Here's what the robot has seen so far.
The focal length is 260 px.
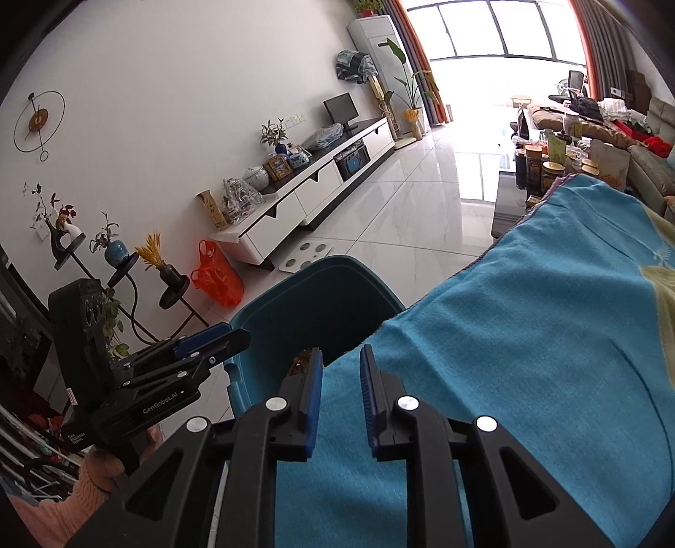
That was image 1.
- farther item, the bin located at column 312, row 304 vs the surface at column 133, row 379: The bin located at column 312, row 304.
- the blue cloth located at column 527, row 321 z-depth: 131 mm.
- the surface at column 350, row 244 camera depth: 1564 mm.
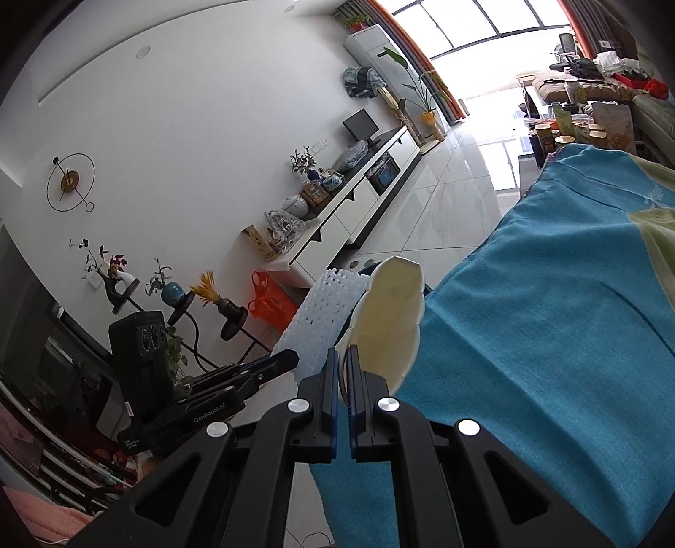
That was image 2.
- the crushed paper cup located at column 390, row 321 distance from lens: 133 mm.
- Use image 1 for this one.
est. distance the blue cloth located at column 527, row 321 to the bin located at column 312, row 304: 272 mm.
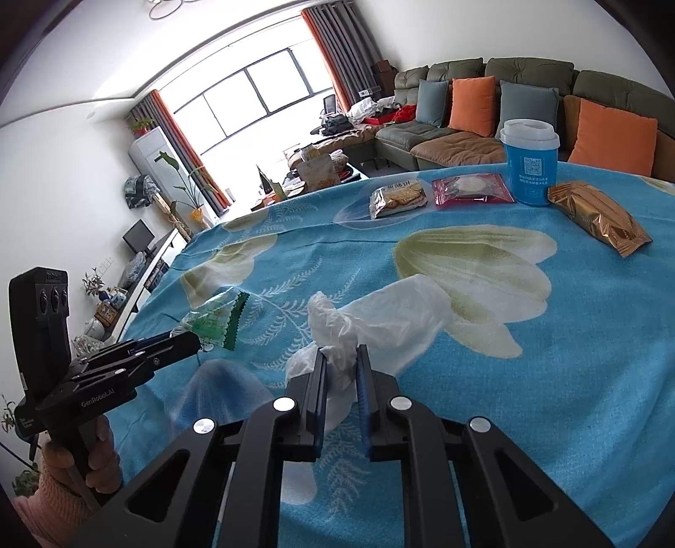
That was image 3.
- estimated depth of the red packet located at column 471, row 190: 227 mm.
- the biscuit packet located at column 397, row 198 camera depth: 250 mm.
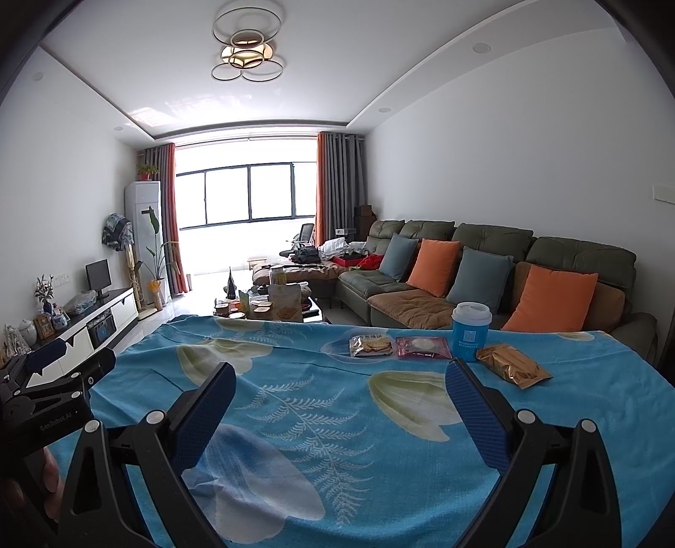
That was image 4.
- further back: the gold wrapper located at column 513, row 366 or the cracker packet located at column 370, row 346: The cracker packet.
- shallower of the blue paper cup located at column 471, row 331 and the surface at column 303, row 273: The blue paper cup located at column 471, row 331.
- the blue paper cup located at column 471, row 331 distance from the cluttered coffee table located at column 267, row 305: 978 mm.
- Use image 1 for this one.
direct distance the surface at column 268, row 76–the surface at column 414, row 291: 2055 mm.
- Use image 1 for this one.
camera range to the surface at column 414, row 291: 1142 mm.
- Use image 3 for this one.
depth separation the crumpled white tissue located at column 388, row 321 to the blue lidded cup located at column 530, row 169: 31 mm.
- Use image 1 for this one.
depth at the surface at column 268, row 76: 1542 mm.
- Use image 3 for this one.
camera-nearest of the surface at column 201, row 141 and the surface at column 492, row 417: The surface at column 492, row 417.
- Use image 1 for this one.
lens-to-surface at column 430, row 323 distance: 159 mm.
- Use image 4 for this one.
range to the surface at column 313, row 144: 4069 mm.
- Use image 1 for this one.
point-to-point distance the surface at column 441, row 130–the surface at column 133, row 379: 3593 mm.
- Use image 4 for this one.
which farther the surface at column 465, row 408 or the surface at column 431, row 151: The surface at column 431, row 151.
